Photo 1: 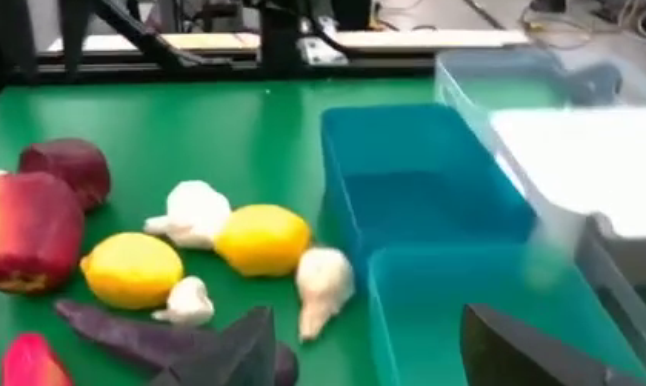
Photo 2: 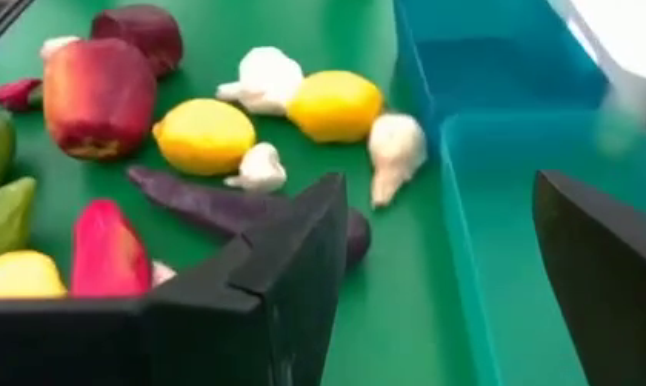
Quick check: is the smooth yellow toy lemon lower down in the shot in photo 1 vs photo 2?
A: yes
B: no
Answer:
A
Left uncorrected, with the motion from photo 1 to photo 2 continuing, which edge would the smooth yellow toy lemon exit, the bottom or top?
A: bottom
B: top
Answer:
B
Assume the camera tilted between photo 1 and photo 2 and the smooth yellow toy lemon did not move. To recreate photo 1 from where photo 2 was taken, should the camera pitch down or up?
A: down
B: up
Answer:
B
